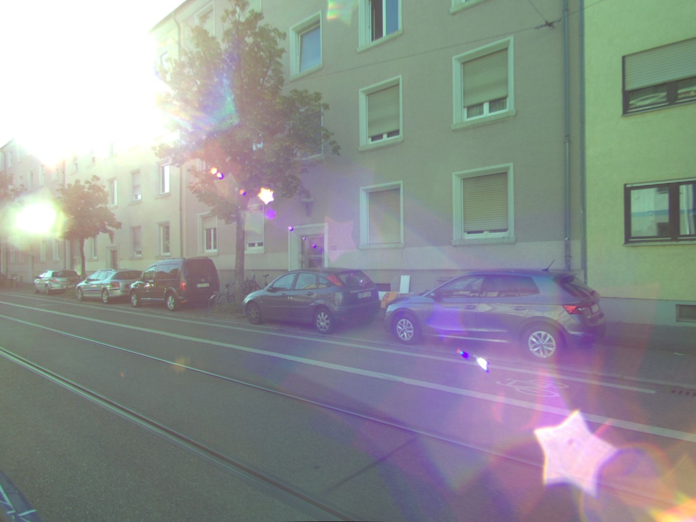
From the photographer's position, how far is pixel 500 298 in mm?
7480

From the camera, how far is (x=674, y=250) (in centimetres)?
899

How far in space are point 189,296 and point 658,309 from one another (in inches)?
517

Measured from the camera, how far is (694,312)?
8912 millimetres

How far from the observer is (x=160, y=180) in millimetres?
23321

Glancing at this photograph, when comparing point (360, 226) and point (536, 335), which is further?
point (360, 226)

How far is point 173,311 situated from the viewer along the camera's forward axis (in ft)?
48.8

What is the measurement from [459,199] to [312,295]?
4941mm

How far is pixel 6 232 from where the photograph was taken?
3405cm

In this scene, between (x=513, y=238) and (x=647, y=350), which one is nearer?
(x=647, y=350)

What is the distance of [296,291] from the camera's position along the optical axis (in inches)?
418

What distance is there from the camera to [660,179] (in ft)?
30.0

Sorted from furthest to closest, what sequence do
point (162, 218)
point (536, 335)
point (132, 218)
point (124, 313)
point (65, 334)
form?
point (132, 218) → point (162, 218) → point (124, 313) → point (65, 334) → point (536, 335)

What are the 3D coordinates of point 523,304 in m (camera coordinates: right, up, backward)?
(2.90, -0.69, -7.26)

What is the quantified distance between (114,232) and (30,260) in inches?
747

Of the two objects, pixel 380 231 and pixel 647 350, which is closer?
pixel 647 350

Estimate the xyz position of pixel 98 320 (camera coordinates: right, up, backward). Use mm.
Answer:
(-7627, -1765, -13043)

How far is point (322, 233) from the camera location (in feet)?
50.5

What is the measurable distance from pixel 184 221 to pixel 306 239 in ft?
27.2

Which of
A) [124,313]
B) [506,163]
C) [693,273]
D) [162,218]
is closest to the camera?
[693,273]

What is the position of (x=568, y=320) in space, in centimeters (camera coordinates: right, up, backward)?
(339, -89, -678)

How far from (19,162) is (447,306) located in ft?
158

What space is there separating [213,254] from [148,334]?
10285 mm
